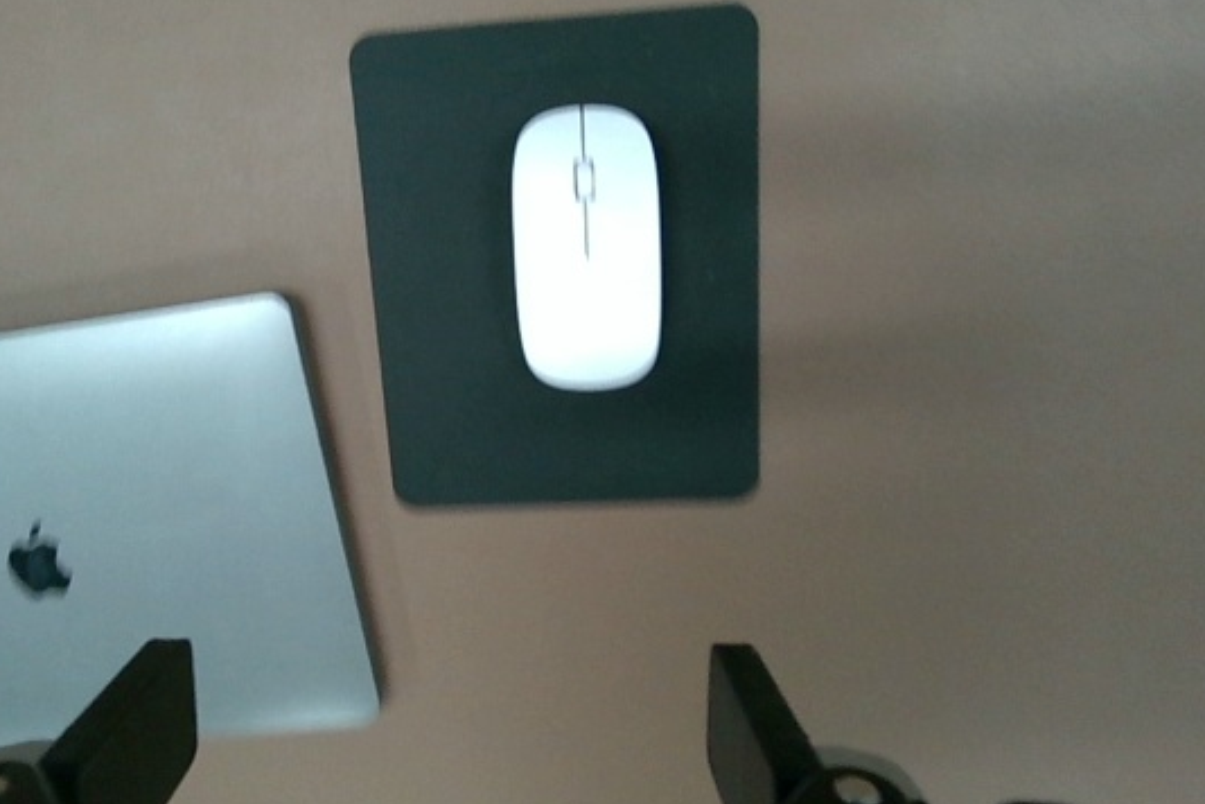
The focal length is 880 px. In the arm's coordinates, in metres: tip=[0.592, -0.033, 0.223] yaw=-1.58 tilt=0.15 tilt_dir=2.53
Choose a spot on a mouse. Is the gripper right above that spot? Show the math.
Mouse: pixel (585, 247)
Where the gripper would land: (525, 390)
Gap right in the picture ≈ 0.025 m
Gap up in the picture ≈ 0.064 m
Picture right, in the arm's axes = (cos(yaw), sin(yaw)) = (cos(-1.58), sin(-1.58)) = (-0.009, -1.000)
Picture up, in the arm's axes = (-sin(yaw), cos(yaw)) = (1.000, -0.009)
Move = gap right × picture right + gap up × picture up = 0.025 × (-0.009, -1.000) + 0.064 × (1.000, -0.009) = (0.064, -0.026) m
Target = tip + move = (0.592, -0.033) + (0.064, -0.026) = (0.656, -0.059) m
Distance to move = √(0.064² + (-0.026)²) = 0.069 m
Lined up (within 0.02 m)? 0.069 ≥ 0.02, so no
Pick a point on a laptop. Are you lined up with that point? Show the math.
Laptop: pixel (48, 509)
Where the gripper would land: (525, 390)
Gap right in the picture ≈ -0.225 m
Gap up in the picture ≈ -0.056 m
Picture right, in the arm's axes = (cos(yaw), sin(yaw)) = (cos(-1.58), sin(-1.58)) = (-0.009, -1.000)
Picture up, in the arm's axes = (-sin(yaw), cos(yaw)) = (1.000, -0.009)
Move = gap right × picture right + gap up × picture up = -0.225 × (-0.009, -1.000) + (-0.056) × (1.000, -0.009) = (-0.054, 0.226) m
Target = tip + move = (0.592, -0.033) + (-0.054, 0.226) = (0.538, 0.193) m
Distance to move = √((-0.054)² + 0.226²) = 0.232 m
Lined up (within 0.02 m)? 0.232 ≥ 0.02, so no
